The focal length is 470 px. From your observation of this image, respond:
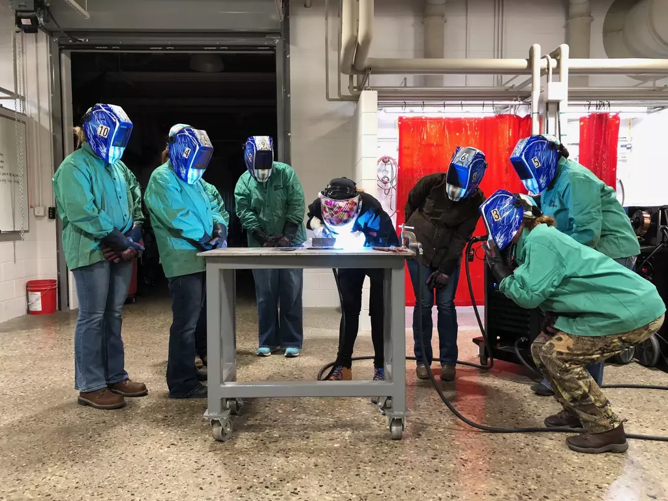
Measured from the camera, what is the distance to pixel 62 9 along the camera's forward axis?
4.49 meters

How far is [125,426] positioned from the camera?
209 cm

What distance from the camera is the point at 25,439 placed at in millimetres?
1978

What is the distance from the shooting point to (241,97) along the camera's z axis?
7395 mm

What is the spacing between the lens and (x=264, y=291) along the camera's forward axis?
10.5 feet

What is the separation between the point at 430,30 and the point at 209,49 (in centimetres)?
214

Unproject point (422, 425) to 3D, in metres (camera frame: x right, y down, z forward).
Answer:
(0.39, 0.78, 2.11)

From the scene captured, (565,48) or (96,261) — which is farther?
(565,48)

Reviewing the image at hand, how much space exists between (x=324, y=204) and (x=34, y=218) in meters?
3.69

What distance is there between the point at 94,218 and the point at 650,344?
3.21 metres

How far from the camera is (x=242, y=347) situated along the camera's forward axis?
343cm

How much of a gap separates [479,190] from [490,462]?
1.47 meters

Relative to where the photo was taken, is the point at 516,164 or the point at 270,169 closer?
the point at 516,164

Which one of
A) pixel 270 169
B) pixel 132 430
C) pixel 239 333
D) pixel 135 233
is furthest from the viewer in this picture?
pixel 239 333

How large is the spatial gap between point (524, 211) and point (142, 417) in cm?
192

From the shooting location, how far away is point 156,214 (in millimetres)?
2305

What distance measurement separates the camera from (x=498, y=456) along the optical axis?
5.99 feet

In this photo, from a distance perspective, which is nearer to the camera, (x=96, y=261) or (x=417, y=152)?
(x=96, y=261)

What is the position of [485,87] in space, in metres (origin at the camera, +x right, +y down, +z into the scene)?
(1.29, -1.40, 4.05)

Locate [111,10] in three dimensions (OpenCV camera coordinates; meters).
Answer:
(-2.11, -2.28, 4.49)

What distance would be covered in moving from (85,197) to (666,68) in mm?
4194

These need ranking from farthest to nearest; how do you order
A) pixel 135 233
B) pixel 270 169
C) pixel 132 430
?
pixel 270 169 > pixel 135 233 > pixel 132 430

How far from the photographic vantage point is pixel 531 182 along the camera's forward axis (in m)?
2.40
